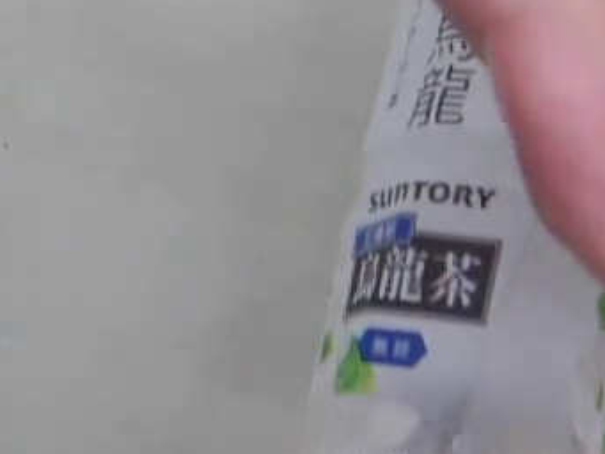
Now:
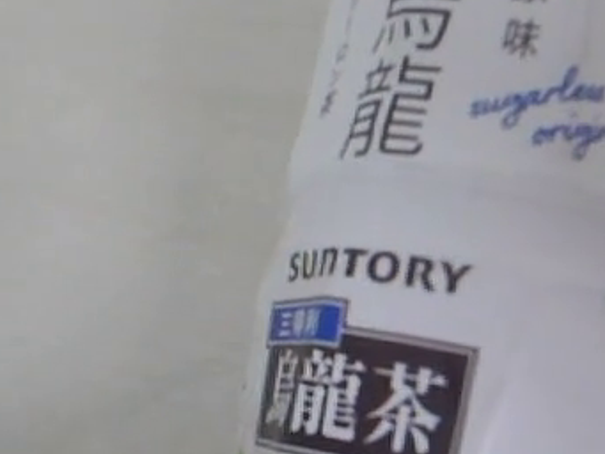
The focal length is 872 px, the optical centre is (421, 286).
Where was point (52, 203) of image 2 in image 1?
[172, 179]
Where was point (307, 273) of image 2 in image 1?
[384, 203]
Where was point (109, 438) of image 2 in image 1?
[209, 350]
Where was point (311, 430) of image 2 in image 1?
[392, 297]
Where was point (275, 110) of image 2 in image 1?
[342, 119]
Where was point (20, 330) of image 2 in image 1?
[144, 271]
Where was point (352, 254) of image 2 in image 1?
[418, 185]
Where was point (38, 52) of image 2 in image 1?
[165, 70]
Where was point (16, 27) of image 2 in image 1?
[150, 52]
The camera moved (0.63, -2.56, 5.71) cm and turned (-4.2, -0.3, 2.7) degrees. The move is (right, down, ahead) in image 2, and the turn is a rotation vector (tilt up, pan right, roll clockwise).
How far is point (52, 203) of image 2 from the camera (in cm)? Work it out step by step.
In image 1: (172, 179)
Lens distortion: small
Without the rotation = (172, 179) rotated by (4.2, 0.3, -2.7) degrees = (168, 126)
Parallax in x = 168 - 52 = 116 px
Pixels from centre = 168 - 421 = -253 px
Depth = (focal length × move right - pixels from centre × move ahead) / parallax = (872 × 0.63 - (-253) × 5.71) / 116 = (549.36 - (-1444.63)) / 116 = 1993.99 / 116 = 17.2 cm
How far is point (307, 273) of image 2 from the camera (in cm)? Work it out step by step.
In image 1: (384, 203)
Lens distortion: small
Without the rotation = (384, 203) rotated by (4.2, 0.3, -2.7) degrees = (383, 140)
Parallax in y = 140 - 273 = -133 px
Pixels from centre = 140 - 286 = -146 px
Depth = (focal length × move down - pixels from centre × move ahead) / parallax = (872 × (-2.56) - (-146) × 5.71) / (-133) = (-2232.32 - (-833.66)) / (-133) = -1398.66 / (-133) = 10.5 cm
